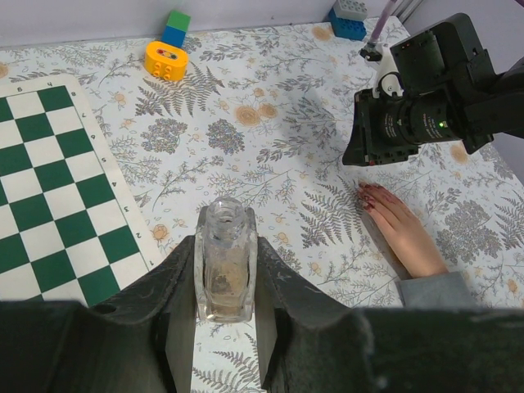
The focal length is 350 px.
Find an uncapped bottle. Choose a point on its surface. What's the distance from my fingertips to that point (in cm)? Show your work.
Where the fingertips would meet: at (225, 244), depth ≈ 14.9 cm
Uncapped bottle: at (225, 282), depth ≈ 12.0 cm
Forward = object depth - fingertip depth = 12.0 - 14.9 = -2.9 cm
Right of the fingertips ≈ 0.0 cm
Down from the fingertips ≈ 0.9 cm
Straight-line distance = √(forward² + right² + down²) = √((-2.9)² + 0.0² + 0.9²) = 3.0 cm
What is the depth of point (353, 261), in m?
0.499
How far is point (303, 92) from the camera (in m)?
0.613
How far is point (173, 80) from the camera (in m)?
0.538
